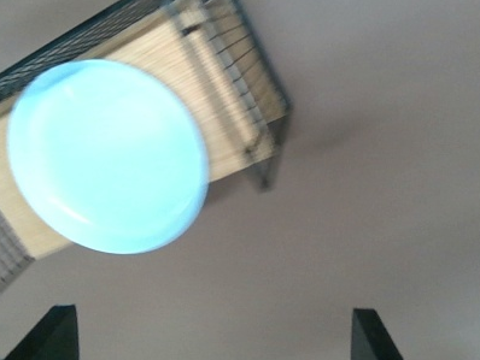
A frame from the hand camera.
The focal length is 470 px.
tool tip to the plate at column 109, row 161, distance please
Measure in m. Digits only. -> 0.298
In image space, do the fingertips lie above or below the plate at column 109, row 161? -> below
